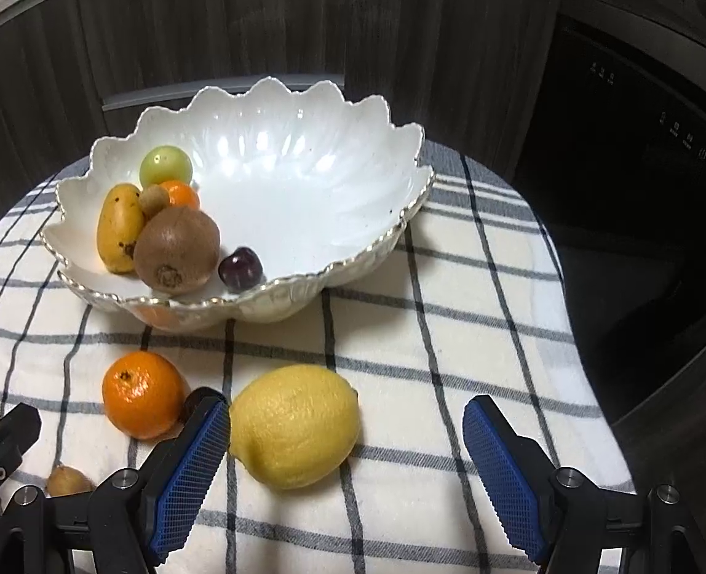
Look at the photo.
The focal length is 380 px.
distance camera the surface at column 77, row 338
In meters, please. 0.216 m
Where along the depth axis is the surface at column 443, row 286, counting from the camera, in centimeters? 25.9 cm
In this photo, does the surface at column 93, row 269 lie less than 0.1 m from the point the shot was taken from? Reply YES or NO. NO
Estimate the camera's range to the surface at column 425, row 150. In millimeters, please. 383 mm
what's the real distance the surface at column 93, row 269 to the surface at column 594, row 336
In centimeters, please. 67.2 cm
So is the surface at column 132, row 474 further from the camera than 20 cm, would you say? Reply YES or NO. NO
